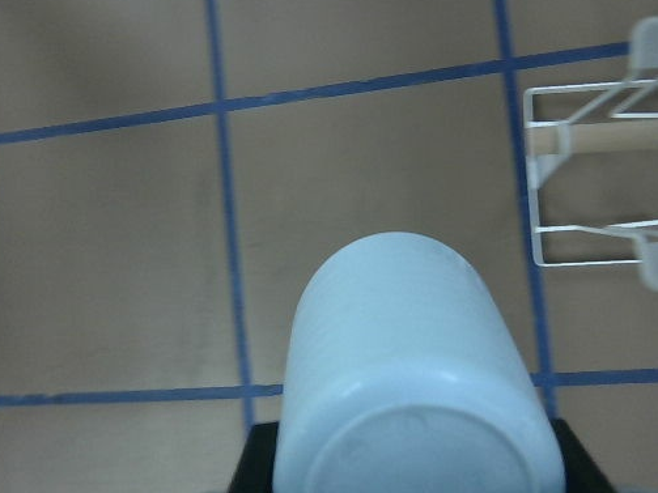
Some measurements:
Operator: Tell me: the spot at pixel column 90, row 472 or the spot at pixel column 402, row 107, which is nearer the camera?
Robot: spot at pixel column 402, row 107
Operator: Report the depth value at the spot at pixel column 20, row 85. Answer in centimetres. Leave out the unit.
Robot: 56.5
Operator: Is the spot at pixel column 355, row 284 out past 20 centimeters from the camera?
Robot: No
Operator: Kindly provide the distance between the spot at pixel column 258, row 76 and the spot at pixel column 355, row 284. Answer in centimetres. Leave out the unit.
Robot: 38.2
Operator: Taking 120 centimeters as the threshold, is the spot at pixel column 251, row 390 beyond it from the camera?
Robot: No
